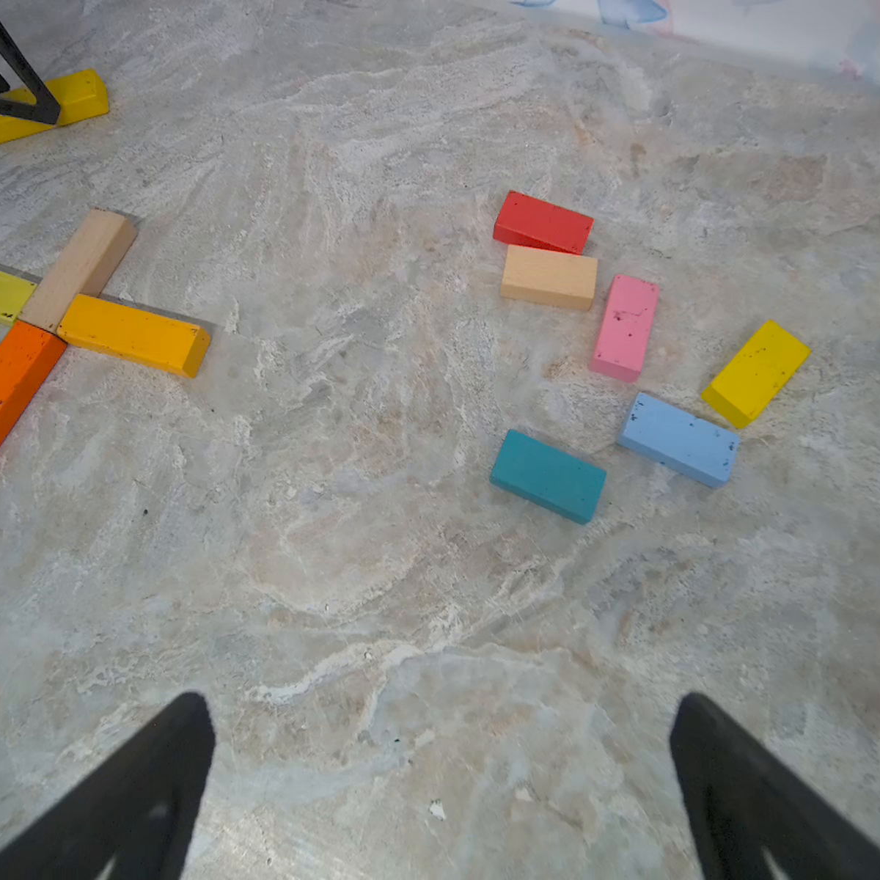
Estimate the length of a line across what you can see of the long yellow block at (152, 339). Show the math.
Physical size ~ 9.4 cm
Edge pixels: (64, 315), (203, 354)
Size in the image = sqrt((203 - 64)**2 + (354 - 315)**2) = 144 px
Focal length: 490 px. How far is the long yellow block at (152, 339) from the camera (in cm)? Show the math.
Distance = focal length * physical size / size in the image = 490 * 9.4 / 144 = 32.0 cm
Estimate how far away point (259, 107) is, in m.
0.387
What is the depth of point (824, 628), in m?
0.263
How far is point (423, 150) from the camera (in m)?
0.371
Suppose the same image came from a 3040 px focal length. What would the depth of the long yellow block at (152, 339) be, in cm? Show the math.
Distance = focal length * physical size / size in the image = 3040 * 9.4 / 144 = 198.4 cm
